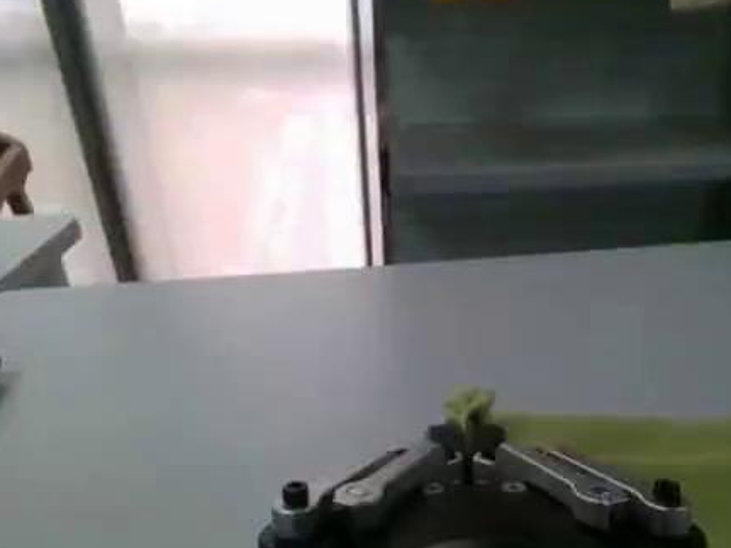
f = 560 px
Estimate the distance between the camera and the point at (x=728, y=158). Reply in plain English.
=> The point at (x=728, y=158) has a depth from the camera of 1.04 m.
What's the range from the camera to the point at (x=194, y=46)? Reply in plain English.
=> The range from the camera to the point at (x=194, y=46) is 1.46 m.
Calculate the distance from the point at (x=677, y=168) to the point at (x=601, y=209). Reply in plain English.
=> The point at (x=677, y=168) and the point at (x=601, y=209) sit about 0.39 m from each other.
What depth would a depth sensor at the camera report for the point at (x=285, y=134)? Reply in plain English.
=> The z-distance from the camera to the point at (x=285, y=134) is 1.54 m.
